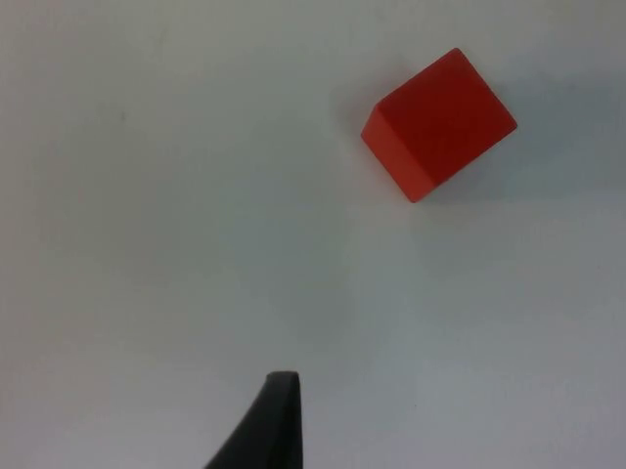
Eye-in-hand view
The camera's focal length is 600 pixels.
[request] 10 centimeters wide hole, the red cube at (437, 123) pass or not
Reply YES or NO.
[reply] YES.
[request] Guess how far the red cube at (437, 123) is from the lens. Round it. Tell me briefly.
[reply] The estimated depth of the red cube at (437, 123) from the camera is 28 centimeters.
